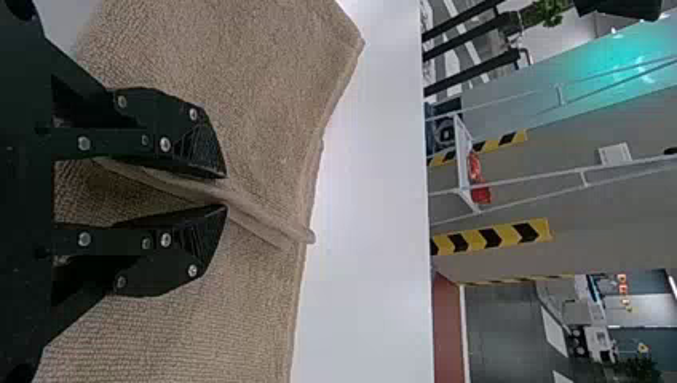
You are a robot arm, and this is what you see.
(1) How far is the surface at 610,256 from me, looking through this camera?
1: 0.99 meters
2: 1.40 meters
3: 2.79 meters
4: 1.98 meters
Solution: 4
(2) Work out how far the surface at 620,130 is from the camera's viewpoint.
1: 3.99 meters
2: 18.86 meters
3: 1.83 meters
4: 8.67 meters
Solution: 3
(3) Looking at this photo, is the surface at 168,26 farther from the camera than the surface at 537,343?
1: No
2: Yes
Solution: 1
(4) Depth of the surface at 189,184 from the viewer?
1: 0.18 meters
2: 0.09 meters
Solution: 1
